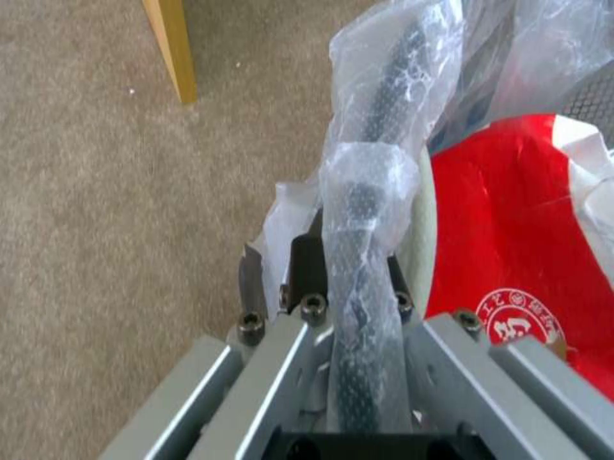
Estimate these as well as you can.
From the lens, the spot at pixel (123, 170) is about 0.388 m away.
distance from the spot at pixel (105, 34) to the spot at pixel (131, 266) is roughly 0.275 m
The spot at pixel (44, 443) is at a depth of 0.296 m.
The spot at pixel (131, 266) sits 0.356 m from the camera.
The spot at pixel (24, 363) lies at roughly 0.312 m from the camera.
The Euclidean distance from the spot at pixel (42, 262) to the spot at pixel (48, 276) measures 0.015 m.
